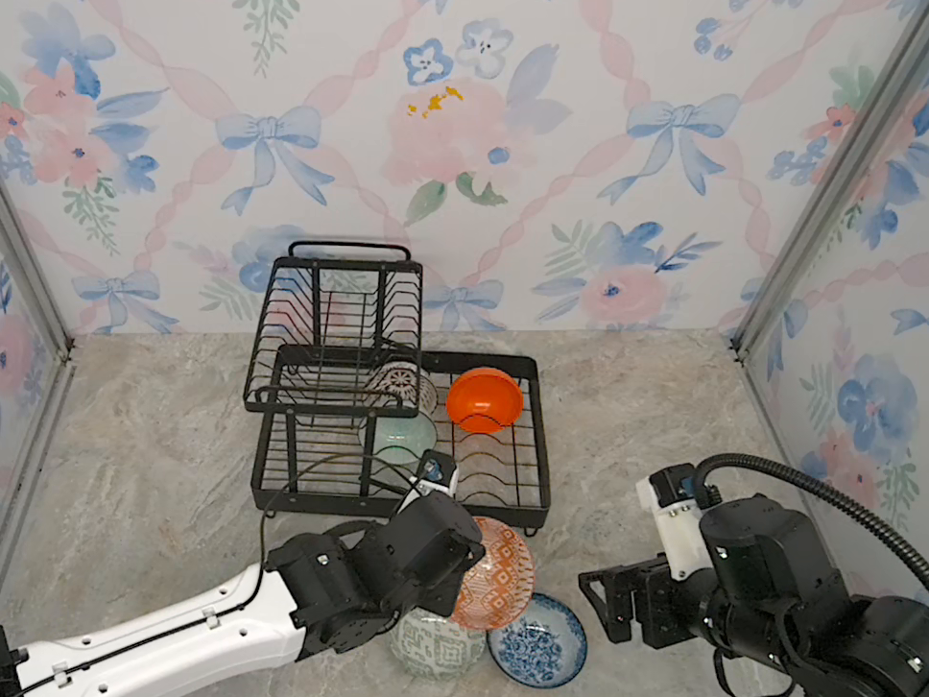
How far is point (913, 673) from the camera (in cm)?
43.5
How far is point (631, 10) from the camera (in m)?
0.860
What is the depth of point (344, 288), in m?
1.188
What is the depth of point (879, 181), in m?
0.960
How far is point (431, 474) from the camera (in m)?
0.653
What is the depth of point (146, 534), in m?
0.994
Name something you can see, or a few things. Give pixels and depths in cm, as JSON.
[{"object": "white patterned lattice bowl", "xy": [393, 393], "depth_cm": 80.5}, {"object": "mint green ribbed bowl", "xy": [400, 442], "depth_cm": 106.4}]
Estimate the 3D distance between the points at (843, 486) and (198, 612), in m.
0.972
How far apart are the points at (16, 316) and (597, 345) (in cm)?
95.7
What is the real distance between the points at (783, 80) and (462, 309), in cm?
54.3
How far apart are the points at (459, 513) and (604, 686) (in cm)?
43.8
